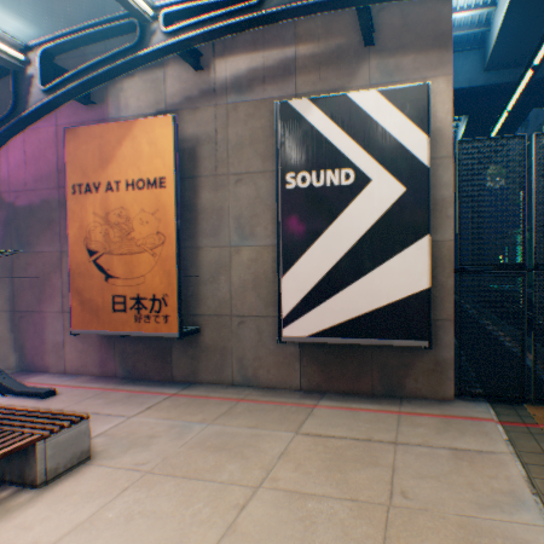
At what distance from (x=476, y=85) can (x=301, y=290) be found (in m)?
22.0

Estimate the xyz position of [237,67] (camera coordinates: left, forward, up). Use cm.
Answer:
(67, 831, 428)

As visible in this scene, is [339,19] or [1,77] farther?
[1,77]

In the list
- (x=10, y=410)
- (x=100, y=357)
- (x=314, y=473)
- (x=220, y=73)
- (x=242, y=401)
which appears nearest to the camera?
(x=314, y=473)

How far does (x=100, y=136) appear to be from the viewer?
27.9ft

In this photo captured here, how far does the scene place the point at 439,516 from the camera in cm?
371

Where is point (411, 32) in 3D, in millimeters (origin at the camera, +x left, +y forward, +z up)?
(-2632, 7030, 4469)

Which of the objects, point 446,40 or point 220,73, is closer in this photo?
point 446,40

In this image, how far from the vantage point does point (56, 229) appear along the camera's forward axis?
33.2 feet

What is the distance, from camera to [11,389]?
850cm

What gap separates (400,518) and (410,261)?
3829 millimetres

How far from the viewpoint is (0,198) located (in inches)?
423

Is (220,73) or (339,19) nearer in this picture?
(339,19)

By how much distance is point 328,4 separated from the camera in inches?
238

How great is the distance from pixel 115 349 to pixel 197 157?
487 centimetres

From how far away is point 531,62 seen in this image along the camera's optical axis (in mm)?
7322

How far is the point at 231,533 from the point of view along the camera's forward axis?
3.74 metres

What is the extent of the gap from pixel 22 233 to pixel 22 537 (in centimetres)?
833

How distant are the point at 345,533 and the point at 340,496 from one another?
1.97 feet

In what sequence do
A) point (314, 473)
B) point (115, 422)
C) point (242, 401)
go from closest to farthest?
point (314, 473)
point (115, 422)
point (242, 401)

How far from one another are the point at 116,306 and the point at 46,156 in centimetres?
452

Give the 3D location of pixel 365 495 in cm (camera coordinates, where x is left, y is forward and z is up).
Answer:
(-106, 417, -249)

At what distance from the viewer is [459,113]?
79.3ft
